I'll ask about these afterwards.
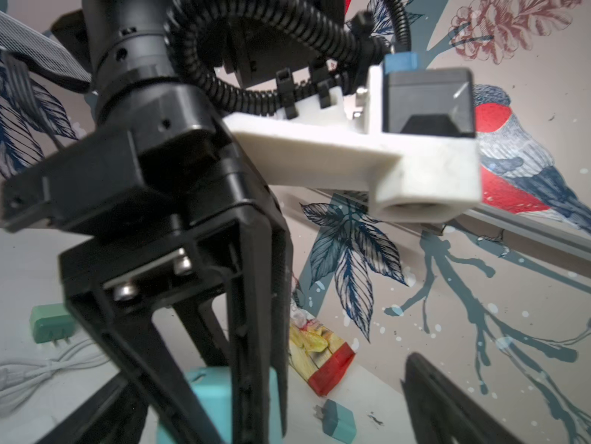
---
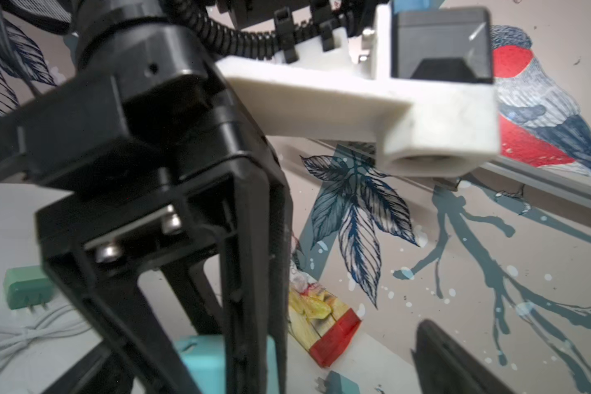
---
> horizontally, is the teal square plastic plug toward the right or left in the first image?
left
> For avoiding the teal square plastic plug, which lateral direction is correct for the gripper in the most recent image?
right
